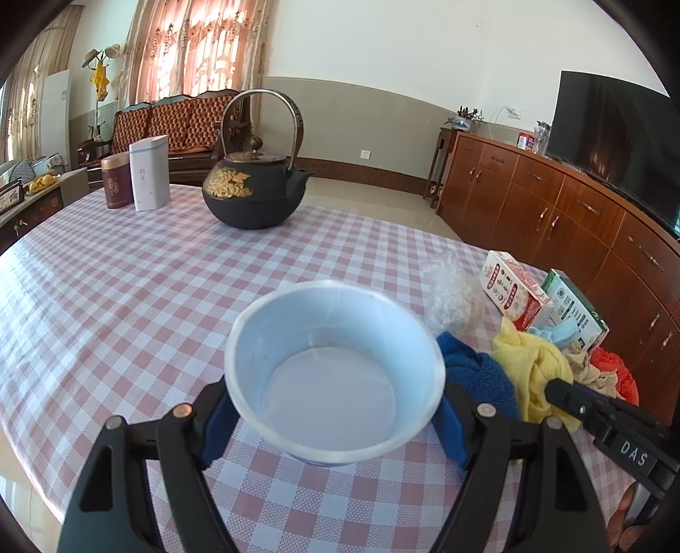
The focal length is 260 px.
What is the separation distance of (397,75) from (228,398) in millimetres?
2676

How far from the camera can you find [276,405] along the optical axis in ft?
0.367

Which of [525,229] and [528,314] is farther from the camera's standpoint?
[525,229]

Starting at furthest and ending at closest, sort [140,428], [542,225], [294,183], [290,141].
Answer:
[290,141]
[542,225]
[294,183]
[140,428]

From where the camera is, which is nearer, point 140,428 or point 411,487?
point 140,428

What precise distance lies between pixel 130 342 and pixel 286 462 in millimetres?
154

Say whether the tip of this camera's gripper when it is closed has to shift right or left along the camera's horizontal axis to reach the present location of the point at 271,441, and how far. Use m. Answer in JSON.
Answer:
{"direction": "left", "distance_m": 0.018}

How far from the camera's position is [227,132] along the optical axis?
0.320m

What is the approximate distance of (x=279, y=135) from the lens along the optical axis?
2.102m

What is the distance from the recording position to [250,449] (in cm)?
12.4

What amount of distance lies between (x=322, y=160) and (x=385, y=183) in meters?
0.660

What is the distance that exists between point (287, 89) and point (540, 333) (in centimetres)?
253.3

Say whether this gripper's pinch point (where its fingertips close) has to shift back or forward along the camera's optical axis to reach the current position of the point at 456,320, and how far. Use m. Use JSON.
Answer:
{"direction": "forward", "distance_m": 0.060}

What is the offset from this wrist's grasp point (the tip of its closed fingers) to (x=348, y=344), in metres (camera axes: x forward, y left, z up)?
(0.002, -0.009, 0.006)

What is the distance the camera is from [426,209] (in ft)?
6.836

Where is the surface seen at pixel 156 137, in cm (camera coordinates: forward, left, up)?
(32.0, 30.8, 26.8)

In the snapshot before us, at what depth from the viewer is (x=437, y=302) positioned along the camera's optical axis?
0.202 meters

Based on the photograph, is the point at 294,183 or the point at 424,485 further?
the point at 294,183

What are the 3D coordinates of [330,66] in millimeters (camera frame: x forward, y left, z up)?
(1683, 12, 2003)

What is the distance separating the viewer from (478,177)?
55.96 inches

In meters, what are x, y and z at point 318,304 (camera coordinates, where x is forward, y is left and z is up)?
(0.125, 0.006, -0.007)

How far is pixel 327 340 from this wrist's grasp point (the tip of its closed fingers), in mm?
9

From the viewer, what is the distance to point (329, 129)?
81.83 inches

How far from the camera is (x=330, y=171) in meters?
2.330

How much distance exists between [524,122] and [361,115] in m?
1.447

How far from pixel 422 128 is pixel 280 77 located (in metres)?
1.414

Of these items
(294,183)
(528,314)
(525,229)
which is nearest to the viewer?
(528,314)
